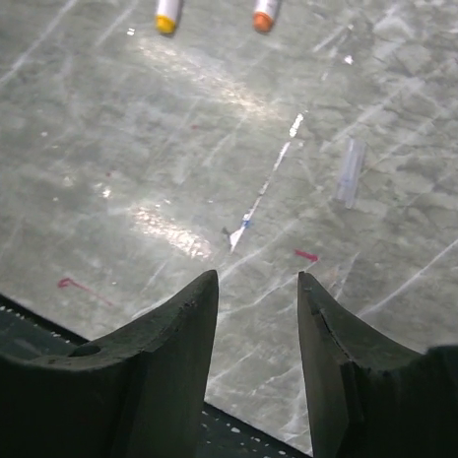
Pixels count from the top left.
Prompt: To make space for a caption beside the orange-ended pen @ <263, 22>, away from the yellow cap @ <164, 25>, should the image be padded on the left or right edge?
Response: right

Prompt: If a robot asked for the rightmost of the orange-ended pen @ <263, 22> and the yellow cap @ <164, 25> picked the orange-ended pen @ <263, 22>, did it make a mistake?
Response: no

